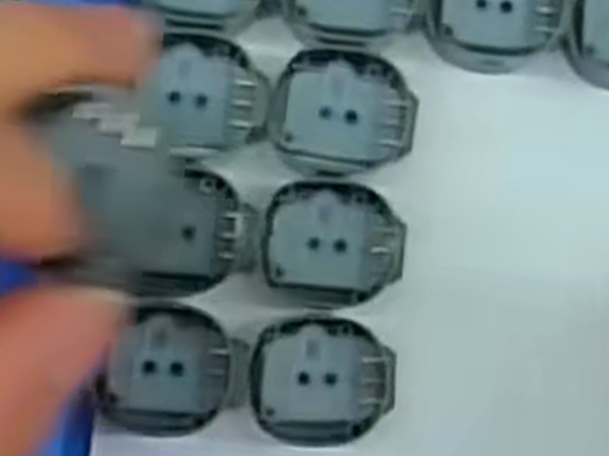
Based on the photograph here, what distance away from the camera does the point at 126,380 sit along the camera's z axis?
24.1cm

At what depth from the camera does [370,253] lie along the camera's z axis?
246 mm

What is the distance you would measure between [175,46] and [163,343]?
57mm

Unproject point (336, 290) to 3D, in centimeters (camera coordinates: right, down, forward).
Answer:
(0.6, 1.2, 24.6)

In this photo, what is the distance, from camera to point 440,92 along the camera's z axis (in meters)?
0.258

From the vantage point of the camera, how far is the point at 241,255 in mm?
245

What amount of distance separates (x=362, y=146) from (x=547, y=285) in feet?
0.163

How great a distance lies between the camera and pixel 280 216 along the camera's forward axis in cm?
24.6

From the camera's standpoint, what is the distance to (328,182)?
0.808 feet

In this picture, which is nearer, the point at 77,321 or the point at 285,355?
the point at 77,321

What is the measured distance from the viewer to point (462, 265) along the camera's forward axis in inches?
10.21

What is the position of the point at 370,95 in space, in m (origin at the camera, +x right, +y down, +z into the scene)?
(0.013, -0.026, 0.250)

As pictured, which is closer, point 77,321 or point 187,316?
point 77,321

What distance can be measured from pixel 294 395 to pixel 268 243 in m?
0.030

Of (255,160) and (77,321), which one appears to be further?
(255,160)

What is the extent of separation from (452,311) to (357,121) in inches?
1.74

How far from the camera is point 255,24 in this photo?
0.815 ft

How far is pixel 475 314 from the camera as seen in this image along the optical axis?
25.9 cm

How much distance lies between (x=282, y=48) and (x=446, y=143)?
4.0 centimetres

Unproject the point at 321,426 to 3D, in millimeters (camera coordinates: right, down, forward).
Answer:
(3, 39, 245)

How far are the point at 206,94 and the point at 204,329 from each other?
4.6 cm
